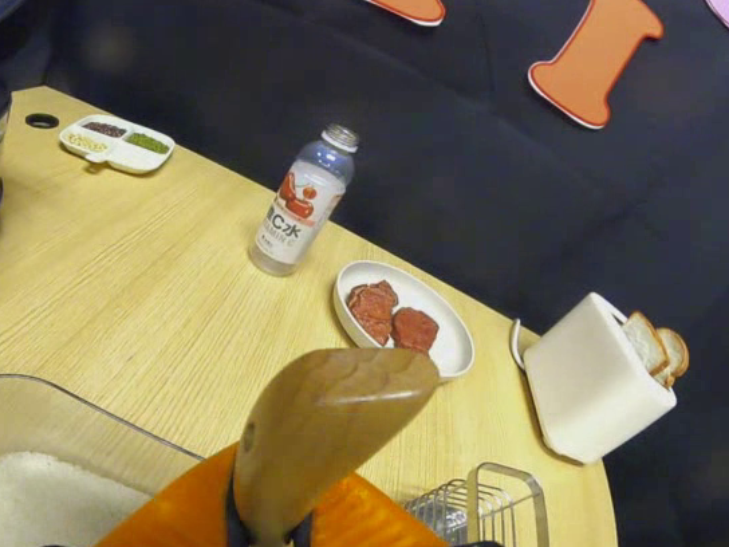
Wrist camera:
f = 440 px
Estimate the distance that separates the table at 101,292 and the spot at pixel 243,235.
a: 0.23 meters
b: 0.45 meters
c: 0.12 meters
d: 0.06 meters
Answer:
a
What distance separates the spot at pixel 544,453 from the camera?
a: 0.77 meters
b: 1.24 meters
c: 0.47 meters
Answer:
c
Which has more distance from the camera: the spot at pixel 618,389 or the table at 101,292?
a: the table at 101,292
b: the spot at pixel 618,389
Answer:
b
Camera-to-spot at pixel 263,284 range?
a: 0.27 meters
b: 0.47 meters
Answer:
b
